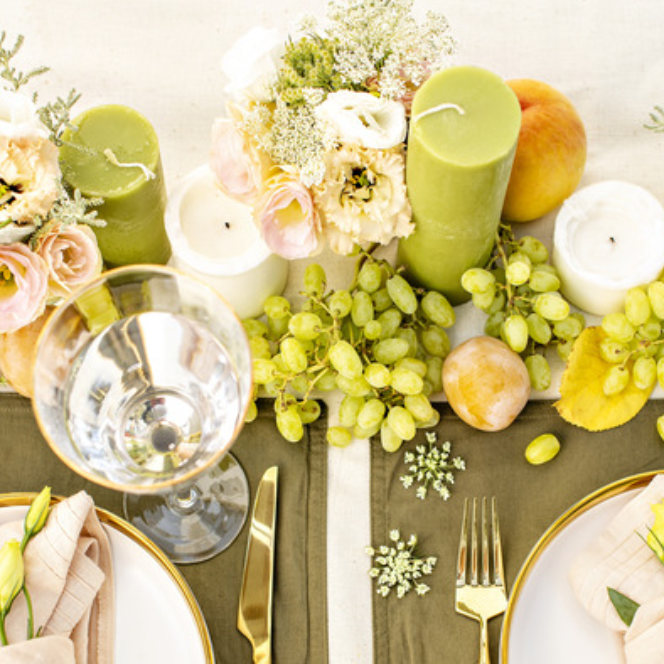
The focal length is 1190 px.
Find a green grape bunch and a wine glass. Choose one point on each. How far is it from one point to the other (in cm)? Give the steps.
Green grape bunch: pixel (354, 354), depth ≈ 68.4 cm
Wine glass: pixel (150, 403), depth ≈ 67.3 cm
Gap in the image plane ≈ 11.9 cm
Depth gap = 68.4 - 67.3 = 1.1 cm
Straight-line distance = √(gap in the image plane² + depth gap²) = √(11.9² + 1.1²) = 12.0 cm
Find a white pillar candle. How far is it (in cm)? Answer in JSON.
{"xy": [221, 243], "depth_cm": 71.1}
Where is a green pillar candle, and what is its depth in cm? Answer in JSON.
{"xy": [457, 174], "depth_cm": 61.1}
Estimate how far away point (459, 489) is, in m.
0.727
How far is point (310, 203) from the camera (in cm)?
65.0
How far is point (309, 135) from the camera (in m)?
0.639
